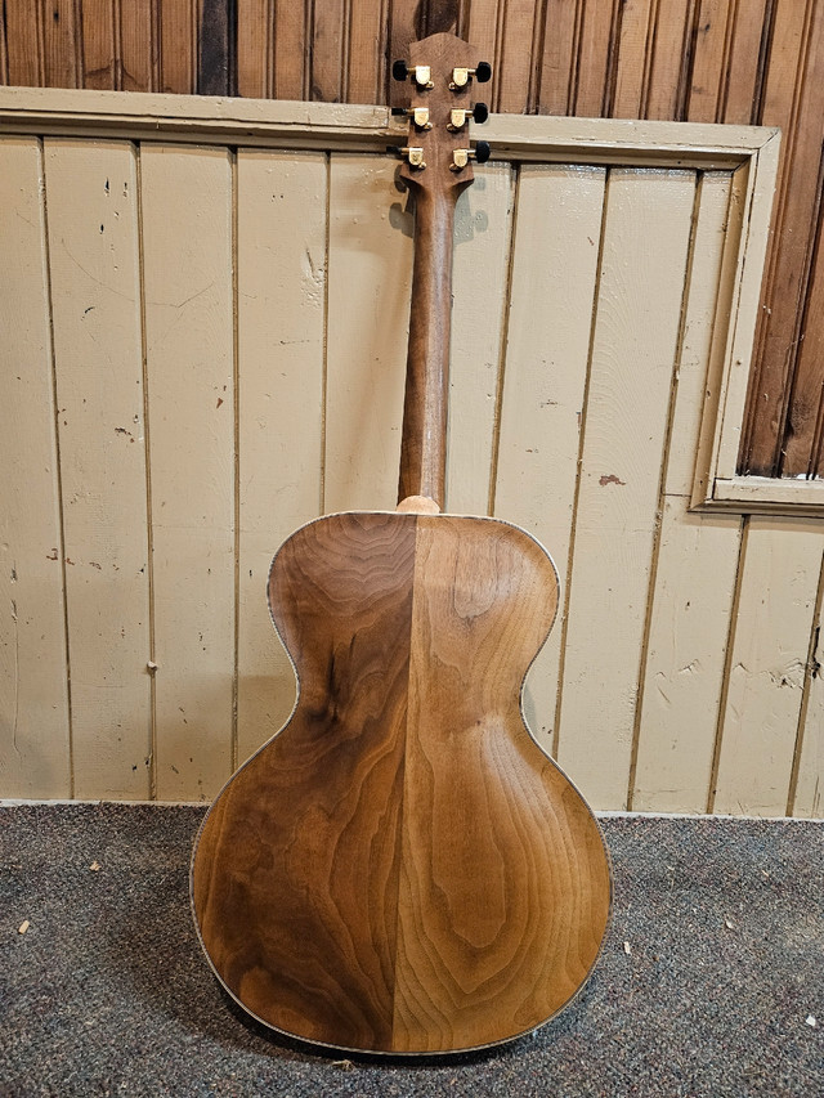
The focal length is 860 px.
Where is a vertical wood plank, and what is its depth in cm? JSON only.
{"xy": [102, 458], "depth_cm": 107.9}
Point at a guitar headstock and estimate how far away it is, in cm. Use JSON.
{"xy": [442, 113], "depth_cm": 95.4}
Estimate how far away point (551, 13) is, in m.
1.006
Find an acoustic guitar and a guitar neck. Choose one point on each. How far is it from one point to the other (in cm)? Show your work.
Acoustic guitar: pixel (408, 730), depth ≈ 79.9 cm
Guitar neck: pixel (431, 246), depth ≈ 96.9 cm
Difference in the image plane ≈ 51.2 cm
Depth difference = 96.9 − 79.9 = 17.0 cm
Straight-line distance = √(difference in the image plane² + depth difference²) = √(51.2² + 17.0²) = 53.9 cm
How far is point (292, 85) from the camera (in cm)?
101.5
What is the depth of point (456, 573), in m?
0.830
